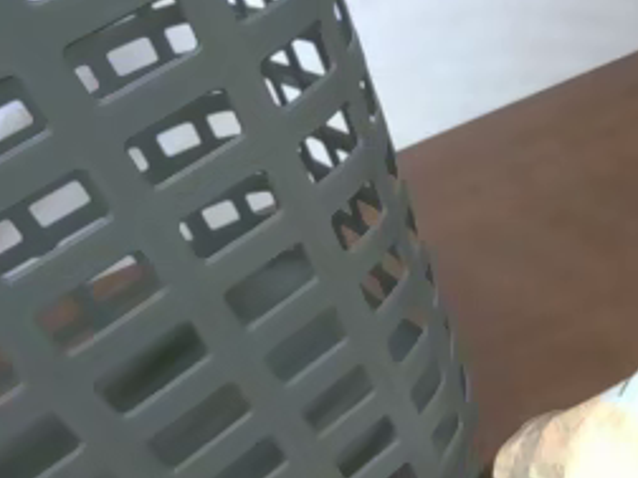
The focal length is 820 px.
Operator: Does the spot at pixel (269,461) sit beyond the 0.5 meters mark from the camera? (Y/N)
Robot: N
Operator: Range to the spot at pixel (188,74)? A rough figure will do. Reply in plain English.
Robot: Depth: 0.20 meters.
Operator: At what distance from the camera does the spot at pixel (588,327) appear? A rough figure will do. Reply in plain English.
Robot: Looks like 0.37 meters.
Operator: Give the depth of the spot at pixel (570,82) relative to the camera. A rough figure will do. Reply in plain English.
Robot: 0.60 meters.
Operator: how far is it the spot at pixel (570,82) to the spot at pixel (426,297)
A rough figure will do. Reply in plain English.
Robot: approx 0.39 meters
Operator: the spot at pixel (426,297) further than 0.65 meters from cam
(Y/N)
Robot: N
Operator: Need depth of the spot at pixel (345,408) from the camera. A rough figure will do. Reply in plain English.
Robot: Its depth is about 0.26 meters.
Operator: If you measured straight from the spot at pixel (188,74) to the spot at pixel (345,408) with a ruler, what would you get? A rough figure will do. Reply in plain English.
Robot: Somewhere around 0.12 meters.
